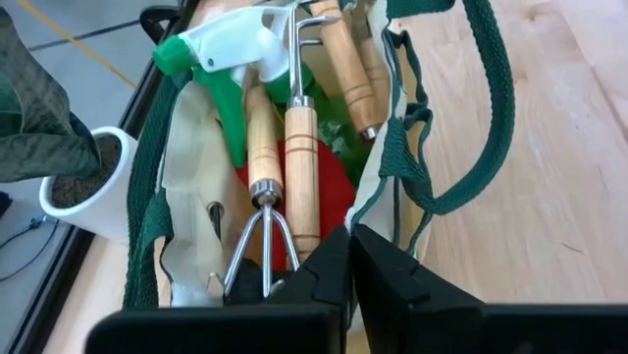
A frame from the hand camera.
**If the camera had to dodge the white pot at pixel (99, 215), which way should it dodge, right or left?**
Right

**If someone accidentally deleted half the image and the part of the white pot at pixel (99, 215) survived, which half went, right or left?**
Right

